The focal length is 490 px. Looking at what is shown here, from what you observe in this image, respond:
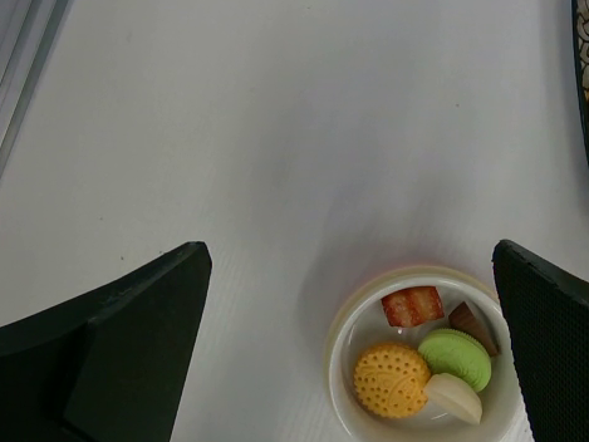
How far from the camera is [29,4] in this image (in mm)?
350

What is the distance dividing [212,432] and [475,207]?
227 millimetres

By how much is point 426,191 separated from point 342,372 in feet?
0.41

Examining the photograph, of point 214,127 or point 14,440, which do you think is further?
point 214,127

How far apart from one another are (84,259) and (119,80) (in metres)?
0.12

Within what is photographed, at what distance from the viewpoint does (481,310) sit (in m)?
0.28

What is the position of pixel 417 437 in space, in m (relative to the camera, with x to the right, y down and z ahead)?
(0.073, 0.128, 0.290)

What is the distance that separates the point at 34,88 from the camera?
34.8 cm

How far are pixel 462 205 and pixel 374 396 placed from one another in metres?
0.13

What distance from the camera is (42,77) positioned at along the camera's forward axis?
34.2 cm

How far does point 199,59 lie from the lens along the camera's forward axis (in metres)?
0.33

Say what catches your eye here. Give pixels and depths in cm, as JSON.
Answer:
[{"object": "red cube", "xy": [413, 305], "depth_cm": 28.6}, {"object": "orange biscuit", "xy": [391, 378], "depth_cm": 28.9}, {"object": "green macaron", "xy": [455, 358], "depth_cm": 27.8}]

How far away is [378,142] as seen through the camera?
318mm

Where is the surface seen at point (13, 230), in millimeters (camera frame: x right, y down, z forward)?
(-187, 6, 346)

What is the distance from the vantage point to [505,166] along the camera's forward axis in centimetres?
30.9

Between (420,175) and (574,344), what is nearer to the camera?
(574,344)

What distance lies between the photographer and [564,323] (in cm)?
9.4
